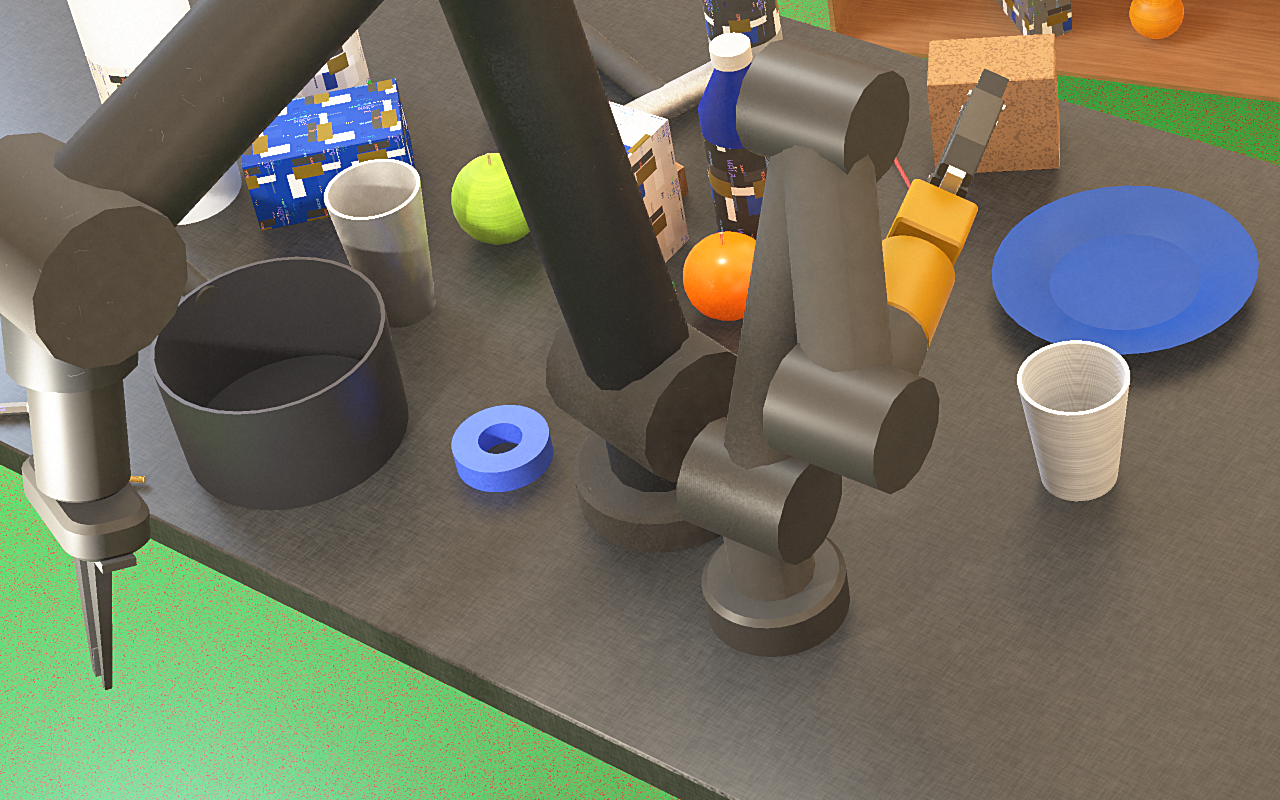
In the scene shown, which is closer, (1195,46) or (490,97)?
(490,97)

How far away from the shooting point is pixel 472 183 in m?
2.161

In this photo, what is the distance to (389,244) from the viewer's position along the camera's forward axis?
208.1cm

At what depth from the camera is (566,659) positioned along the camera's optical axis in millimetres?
1861

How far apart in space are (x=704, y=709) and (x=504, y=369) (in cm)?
38.2

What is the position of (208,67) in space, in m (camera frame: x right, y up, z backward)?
(-0.232, 0.179, -1.525)

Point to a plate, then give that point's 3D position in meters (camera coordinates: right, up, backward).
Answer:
[1125,268], at (0.353, 0.096, -2.064)

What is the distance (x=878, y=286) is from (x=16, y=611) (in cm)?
179.6

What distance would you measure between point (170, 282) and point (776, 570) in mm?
463

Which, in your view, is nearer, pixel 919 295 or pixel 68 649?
pixel 919 295

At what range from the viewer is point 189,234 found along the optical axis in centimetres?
227.0

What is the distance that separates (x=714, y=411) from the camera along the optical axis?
6.143 feet

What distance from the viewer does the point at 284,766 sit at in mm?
2992

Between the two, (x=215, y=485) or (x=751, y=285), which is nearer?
(x=751, y=285)

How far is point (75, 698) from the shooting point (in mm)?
3113

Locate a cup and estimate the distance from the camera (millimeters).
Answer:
(385, 234), 2073 millimeters

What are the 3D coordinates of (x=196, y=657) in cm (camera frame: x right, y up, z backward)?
(-49.0, -28.5, -313.3)

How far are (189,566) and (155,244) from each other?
5.761 feet

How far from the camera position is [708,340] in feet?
6.113
